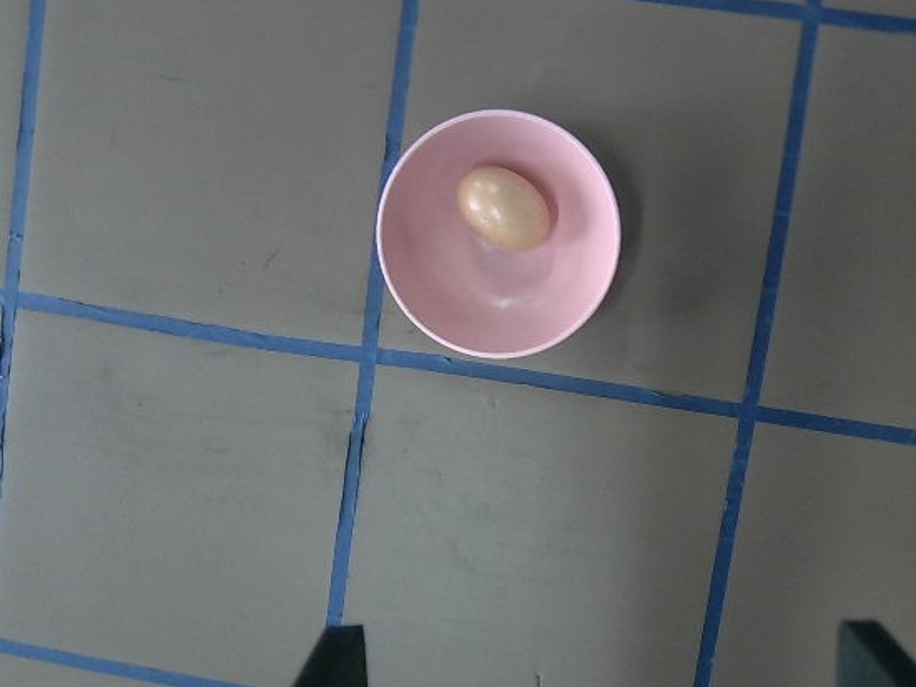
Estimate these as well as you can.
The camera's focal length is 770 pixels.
**Does the egg at (501, 203) appear on the left or right relative to the tool tip?**
left

**Work out whether, in its camera frame, the gripper shifts up or down to point straight at the egg at (501, 203).**
up

**How far should I advance the hand so its fingertips are level with the egg at (501, 203)? Measure in m. Just the number.**
0.300

